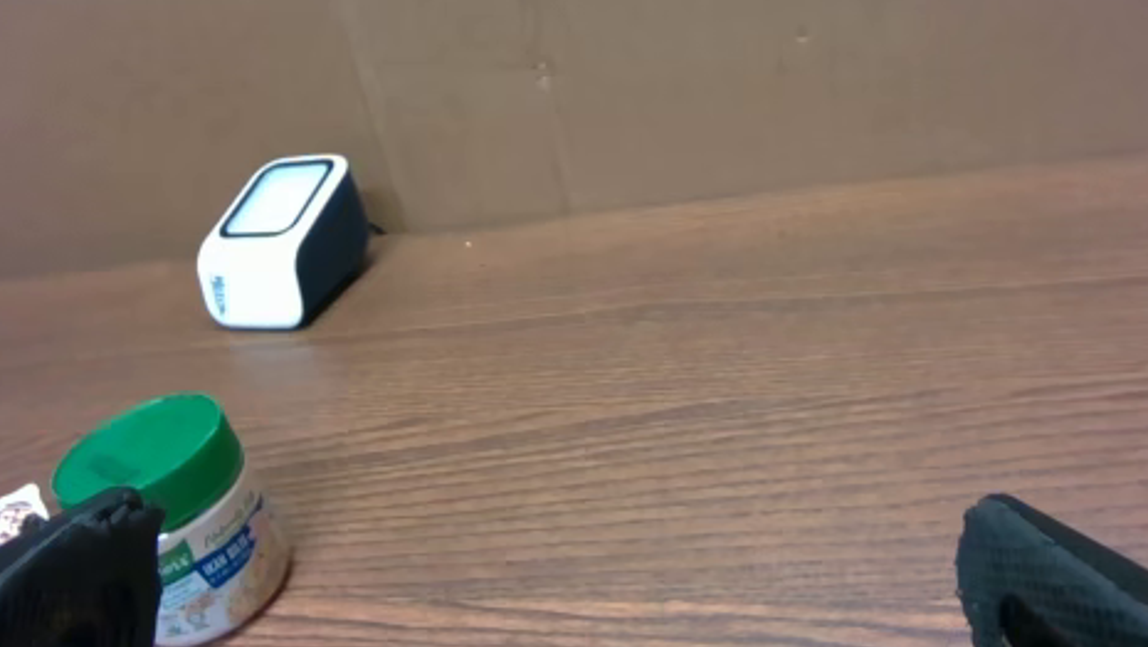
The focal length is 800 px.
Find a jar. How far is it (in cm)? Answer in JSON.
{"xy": [166, 450], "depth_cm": 31.3}
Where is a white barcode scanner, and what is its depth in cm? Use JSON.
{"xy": [280, 258], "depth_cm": 55.2}
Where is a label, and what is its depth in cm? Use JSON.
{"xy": [225, 554], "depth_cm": 31.9}
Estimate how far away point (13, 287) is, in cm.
77.3
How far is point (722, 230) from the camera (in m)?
0.576
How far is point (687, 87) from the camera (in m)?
0.600
